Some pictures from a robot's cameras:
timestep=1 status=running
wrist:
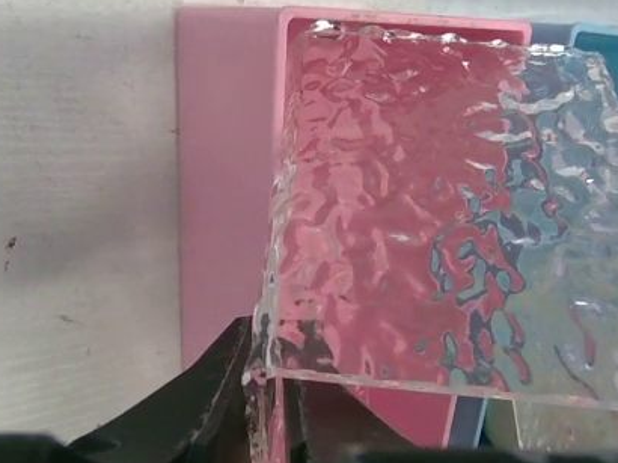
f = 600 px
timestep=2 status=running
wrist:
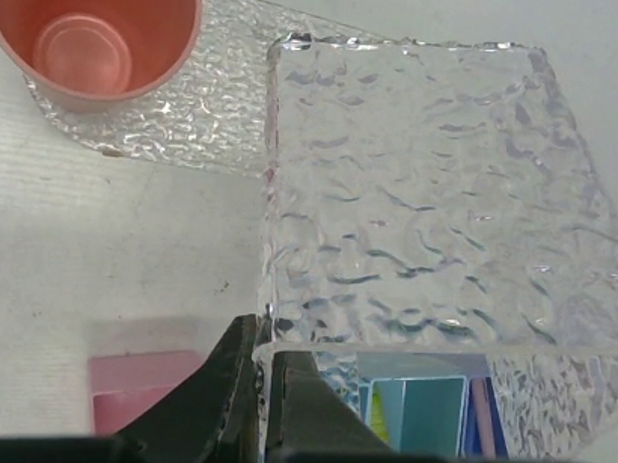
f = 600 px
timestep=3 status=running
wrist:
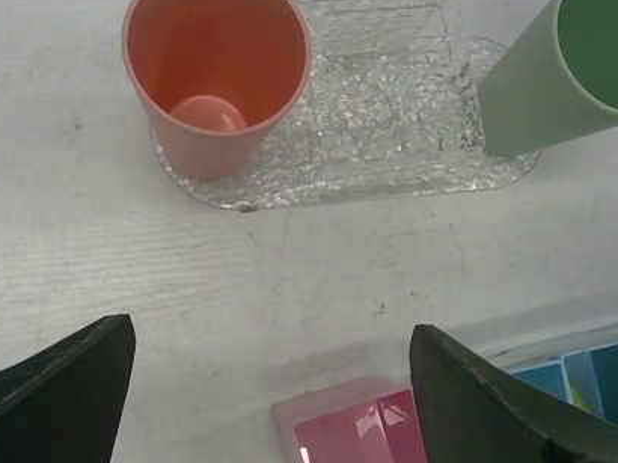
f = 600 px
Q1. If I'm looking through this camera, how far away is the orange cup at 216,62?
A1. 36.3 centimeters

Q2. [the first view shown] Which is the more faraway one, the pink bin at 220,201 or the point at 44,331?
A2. the point at 44,331

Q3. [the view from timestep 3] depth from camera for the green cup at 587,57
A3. 39.3 centimeters

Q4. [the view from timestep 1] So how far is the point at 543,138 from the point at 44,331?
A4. 16.0 centimeters

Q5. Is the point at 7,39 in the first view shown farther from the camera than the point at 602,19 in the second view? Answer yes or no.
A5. no

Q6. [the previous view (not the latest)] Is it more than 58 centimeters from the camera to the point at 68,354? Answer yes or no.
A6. no

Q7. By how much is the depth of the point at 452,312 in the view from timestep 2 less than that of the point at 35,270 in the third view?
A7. 25.3 centimeters

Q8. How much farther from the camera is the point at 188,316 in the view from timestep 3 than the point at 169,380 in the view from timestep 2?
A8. 5.3 centimeters

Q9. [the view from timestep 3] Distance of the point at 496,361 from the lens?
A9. 39.2 centimeters

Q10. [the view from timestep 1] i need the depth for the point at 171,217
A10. 20.3 centimeters

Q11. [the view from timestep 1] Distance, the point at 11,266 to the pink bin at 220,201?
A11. 7.2 centimeters

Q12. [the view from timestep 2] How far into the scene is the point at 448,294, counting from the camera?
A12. 11.6 centimeters

